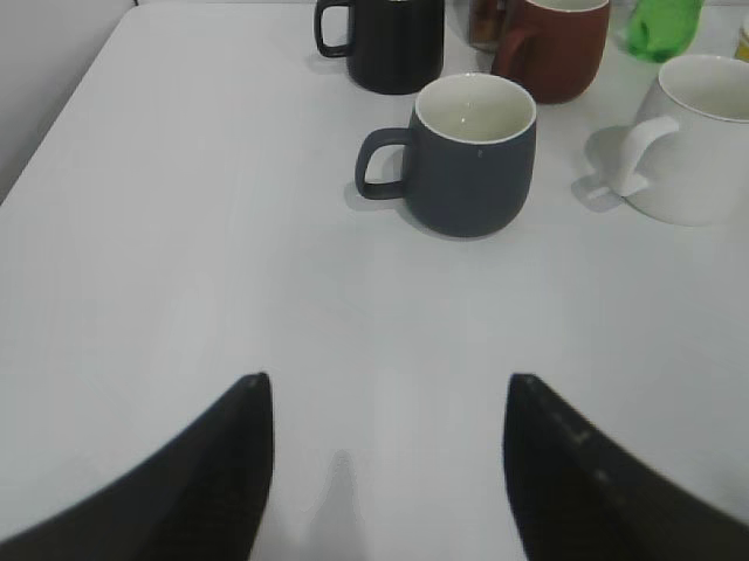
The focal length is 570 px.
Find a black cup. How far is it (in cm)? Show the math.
Location: (393, 49)
Opposite edges: (317, 47), (442, 47)
Size in the image = 442 - 317 = 125 px
Actual size ≈ 11.1 cm
Depth = focal length * actual size / size in the image = 570 * 11.1 / 125 = 50.6 cm
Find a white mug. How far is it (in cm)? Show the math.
Location: (682, 172)
Opposite edges: (678, 57), (678, 223)
Size in the image = 223 - 57 = 166 px
Actual size ≈ 11.4 cm
Depth = focal length * actual size / size in the image = 570 * 11.4 / 166 = 39.1 cm
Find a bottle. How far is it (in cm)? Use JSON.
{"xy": [661, 28], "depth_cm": 54.3}
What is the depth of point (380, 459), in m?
0.293
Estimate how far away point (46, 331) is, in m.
0.347
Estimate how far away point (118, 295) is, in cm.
36.5
